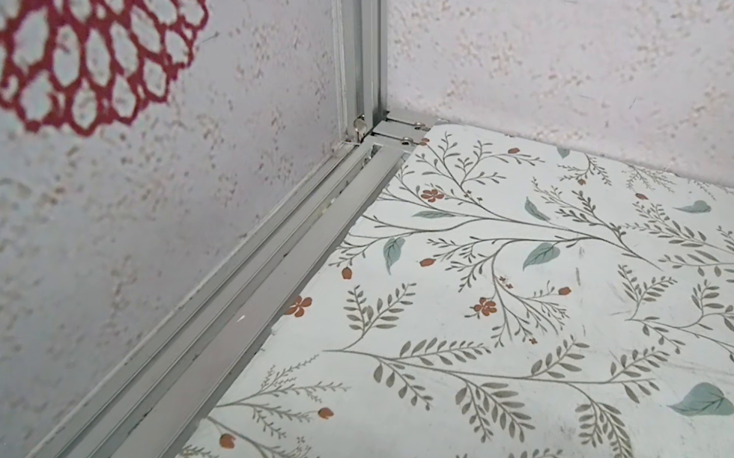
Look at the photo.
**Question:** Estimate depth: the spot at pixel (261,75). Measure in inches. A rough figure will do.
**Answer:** Close to 14 inches.

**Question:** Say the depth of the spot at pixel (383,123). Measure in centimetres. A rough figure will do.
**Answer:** Around 48 centimetres.

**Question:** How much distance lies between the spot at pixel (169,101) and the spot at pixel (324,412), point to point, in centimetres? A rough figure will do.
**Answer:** Around 18 centimetres.

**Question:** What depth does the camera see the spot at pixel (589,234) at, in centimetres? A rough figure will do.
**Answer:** It's 32 centimetres away.

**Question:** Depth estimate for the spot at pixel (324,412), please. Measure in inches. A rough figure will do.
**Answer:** Around 9 inches.

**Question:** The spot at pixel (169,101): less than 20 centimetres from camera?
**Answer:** No.

